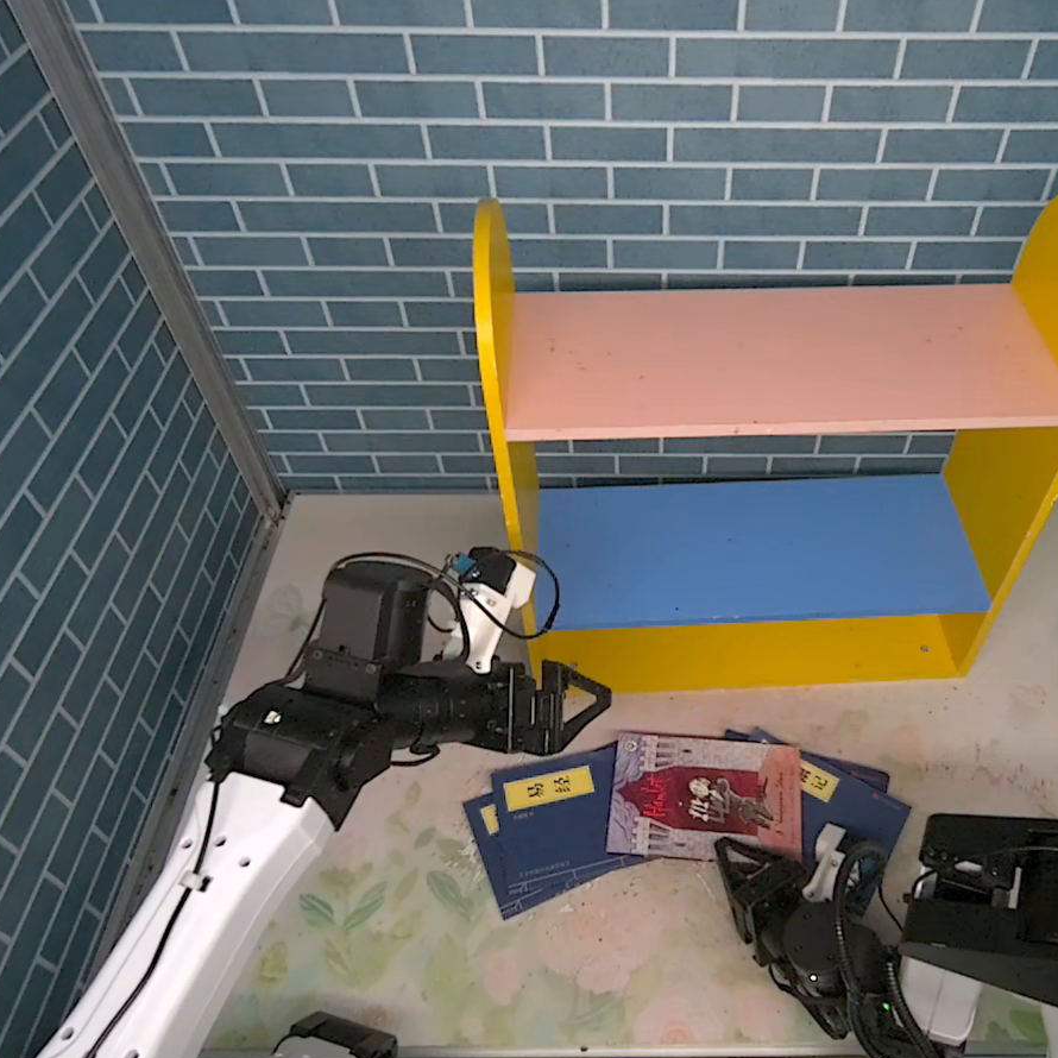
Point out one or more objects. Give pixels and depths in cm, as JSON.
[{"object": "navy book", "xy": [482, 813], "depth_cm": 92.7}]
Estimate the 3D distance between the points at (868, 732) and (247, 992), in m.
0.69
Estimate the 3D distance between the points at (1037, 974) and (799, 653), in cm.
59.1
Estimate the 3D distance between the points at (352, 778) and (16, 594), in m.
0.49
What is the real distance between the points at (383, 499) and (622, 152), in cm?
60.9
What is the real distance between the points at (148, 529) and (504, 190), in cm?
55.1
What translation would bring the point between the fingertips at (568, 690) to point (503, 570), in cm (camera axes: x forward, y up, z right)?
-6.0, 10.0, -4.4
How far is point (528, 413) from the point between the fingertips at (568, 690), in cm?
23.4
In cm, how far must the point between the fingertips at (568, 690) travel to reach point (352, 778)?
24.1
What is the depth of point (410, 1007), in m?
0.82
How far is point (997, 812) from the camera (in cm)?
95.7
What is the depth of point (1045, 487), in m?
0.81
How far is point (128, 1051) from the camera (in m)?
0.40
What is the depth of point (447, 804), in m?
0.95
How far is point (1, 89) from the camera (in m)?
0.77
